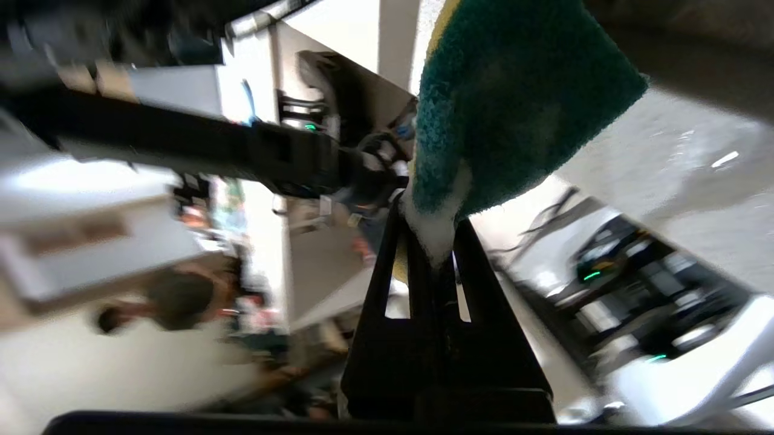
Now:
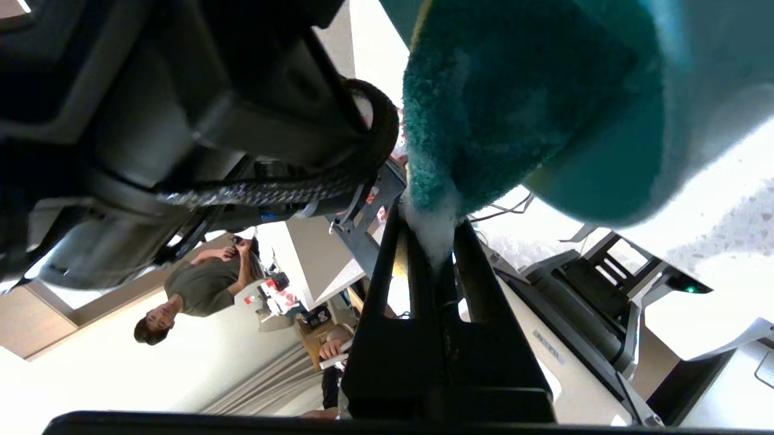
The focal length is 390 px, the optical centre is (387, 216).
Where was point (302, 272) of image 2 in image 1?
[289, 292]
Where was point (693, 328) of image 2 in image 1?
[658, 396]
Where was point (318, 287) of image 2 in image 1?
[303, 307]
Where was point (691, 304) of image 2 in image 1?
[658, 371]
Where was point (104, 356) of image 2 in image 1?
[51, 355]
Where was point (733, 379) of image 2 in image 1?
out of view
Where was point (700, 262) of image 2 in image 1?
[667, 221]
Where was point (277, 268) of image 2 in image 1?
[264, 286]
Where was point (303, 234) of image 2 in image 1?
[300, 254]
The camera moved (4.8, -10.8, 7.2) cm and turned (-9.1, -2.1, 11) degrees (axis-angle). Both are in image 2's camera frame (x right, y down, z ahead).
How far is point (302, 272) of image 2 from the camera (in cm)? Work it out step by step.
Match in image 1: (289, 292)
Lens distortion: small
Without the rotation = (289, 292) rotated by (9.1, 2.1, -11) degrees = (316, 244)
Shift in y = 244 - 272 = -28 px
Pixels from centre = 244 - 216 = 28 px
Depth = (focal length × move down - pixels from centre × move ahead) / shift = (390 × (-10.8) - 28 × 7.2) / (-28) = (-4212 - 201.6) / (-28) = -4413.6 / (-28) = 157.6 cm
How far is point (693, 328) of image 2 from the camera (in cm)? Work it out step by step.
Match in image 1: (658, 396)
Lens distortion: small
Without the rotation = (658, 396) rotated by (9.1, 2.1, -11) degrees = (689, 276)
Shift in y = 276 - 328 = -52 px
Pixels from centre = 276 - 216 = 60 px
Depth = (focal length × move down - pixels from centre × move ahead) / shift = (390 × (-10.8) - 60 × 7.2) / (-52) = (-4212 - 432) / (-52) = -4644 / (-52) = 89.3 cm
